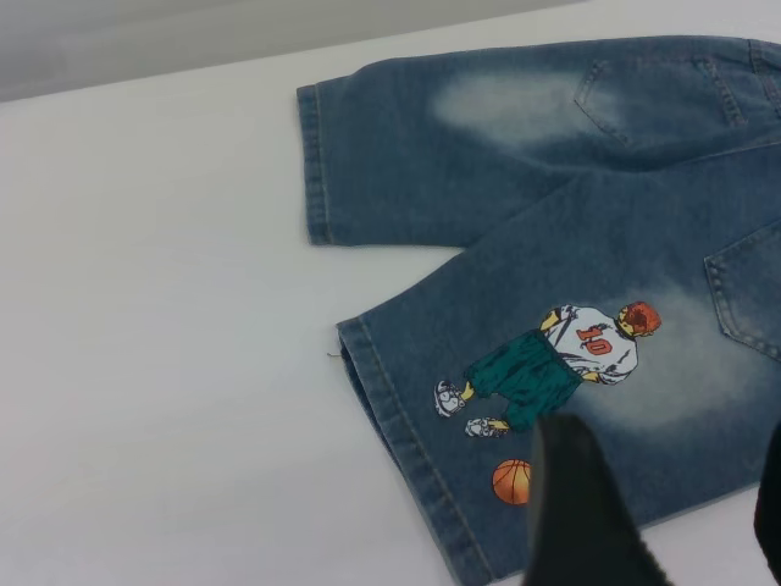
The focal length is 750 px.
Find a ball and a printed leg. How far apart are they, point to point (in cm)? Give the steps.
Ball: pixel (510, 482), depth ~ 44.6 cm
Printed leg: pixel (536, 403), depth ~ 47.5 cm
Offset across the image ~ 4.8 cm
Depth offset = 47.5 - 44.6 = 2.9 cm
Total distance = sqrt(offset across the image**2 + depth offset**2) = sqrt(4.8**2 + 2.9**2) = 5.6 cm
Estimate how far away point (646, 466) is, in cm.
45.1
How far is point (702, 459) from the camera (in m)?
0.45
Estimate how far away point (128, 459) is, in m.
0.47
